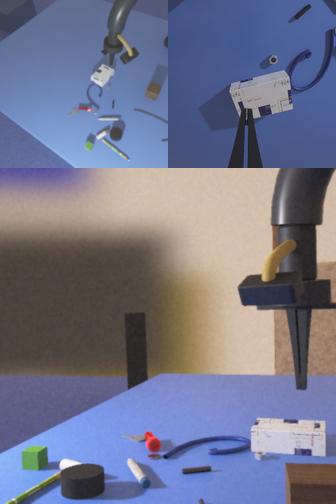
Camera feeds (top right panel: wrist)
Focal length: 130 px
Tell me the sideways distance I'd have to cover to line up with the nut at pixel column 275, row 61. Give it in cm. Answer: right: 4.3
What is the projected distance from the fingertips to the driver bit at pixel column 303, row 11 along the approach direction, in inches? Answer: 2.7
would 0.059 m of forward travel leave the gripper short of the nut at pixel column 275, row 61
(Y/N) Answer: Y.
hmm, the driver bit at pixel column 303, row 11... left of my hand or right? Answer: right
